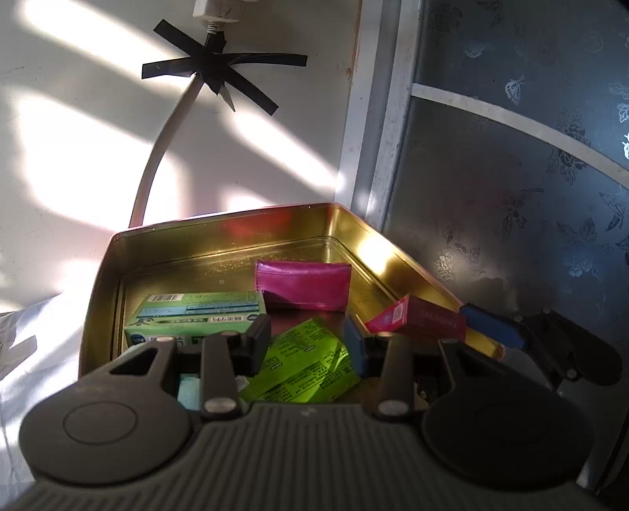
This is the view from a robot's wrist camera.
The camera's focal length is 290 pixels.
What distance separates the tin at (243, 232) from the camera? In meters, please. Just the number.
0.375
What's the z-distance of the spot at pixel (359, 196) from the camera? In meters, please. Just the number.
0.535
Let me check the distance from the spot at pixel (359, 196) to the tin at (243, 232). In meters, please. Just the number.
0.253
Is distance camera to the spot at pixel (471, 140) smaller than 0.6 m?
yes
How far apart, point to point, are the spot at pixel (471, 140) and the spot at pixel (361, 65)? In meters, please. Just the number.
0.216
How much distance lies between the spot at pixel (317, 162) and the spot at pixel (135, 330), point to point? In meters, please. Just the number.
0.388
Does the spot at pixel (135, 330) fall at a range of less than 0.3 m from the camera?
yes
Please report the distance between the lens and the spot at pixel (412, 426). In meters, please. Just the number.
0.053
